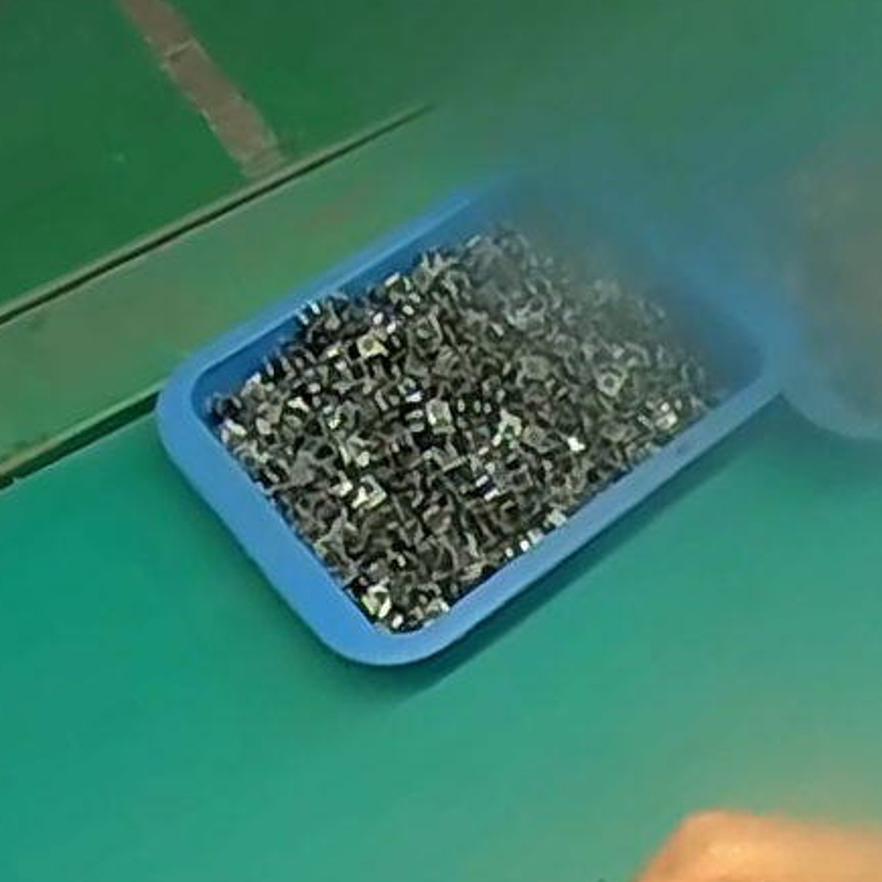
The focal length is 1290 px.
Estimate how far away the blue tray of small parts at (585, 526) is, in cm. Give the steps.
Edge pixels: (197, 496), (578, 204)
True size ≈ 13.8 cm
Size in pixels = √((578 - 197)² + (496 - 204)²) = 480 px
Distance from the camera = focal length · true size / size in pixels = 1290 · 13.8 / 480 = 37.1 cm
